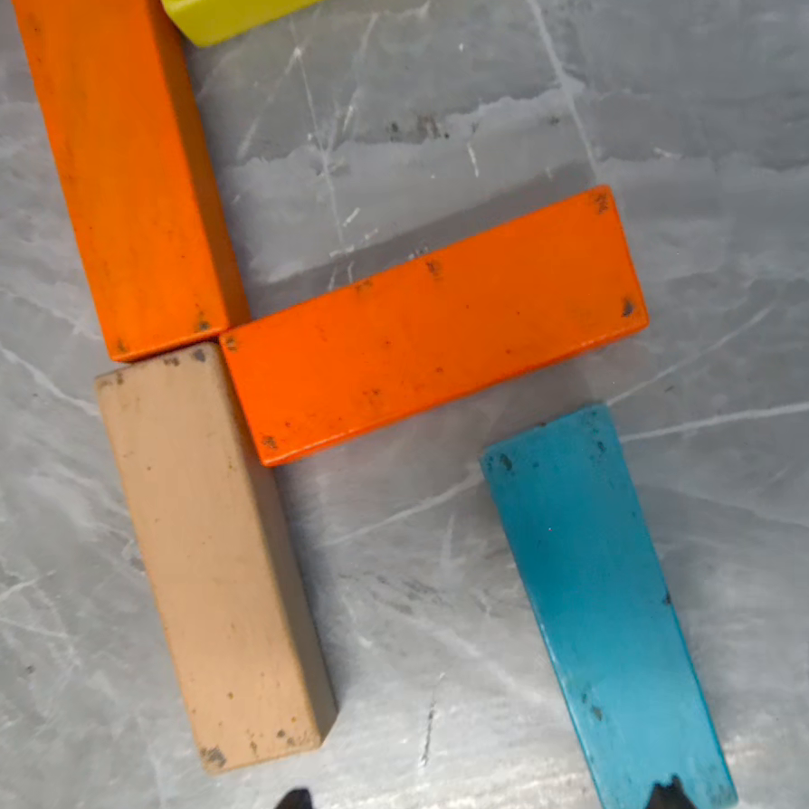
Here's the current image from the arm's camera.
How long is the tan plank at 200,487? The longest side of the tan plank at 200,487 is approximately 8.9 centimeters.
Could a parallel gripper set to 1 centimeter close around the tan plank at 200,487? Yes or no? no
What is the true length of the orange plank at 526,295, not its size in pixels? A ruler laid along the orange plank at 526,295 would read about 9.0 centimeters.
